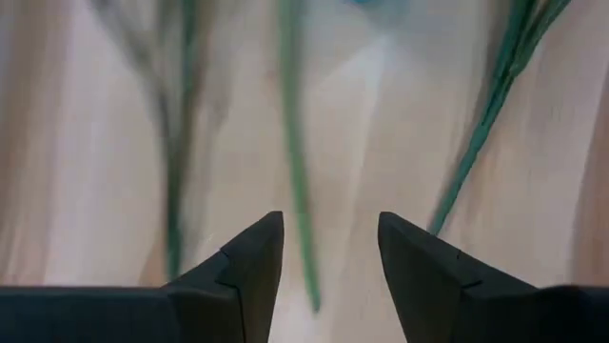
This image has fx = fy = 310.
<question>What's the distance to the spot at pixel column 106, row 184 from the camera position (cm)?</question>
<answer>15 cm</answer>
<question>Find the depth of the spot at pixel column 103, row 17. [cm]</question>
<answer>14 cm</answer>
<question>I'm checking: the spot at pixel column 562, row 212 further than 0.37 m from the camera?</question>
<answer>no</answer>
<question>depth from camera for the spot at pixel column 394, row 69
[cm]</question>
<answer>16 cm</answer>
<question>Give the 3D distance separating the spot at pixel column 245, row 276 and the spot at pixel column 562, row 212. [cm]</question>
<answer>20 cm</answer>
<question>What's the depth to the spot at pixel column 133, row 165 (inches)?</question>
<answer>6 in</answer>
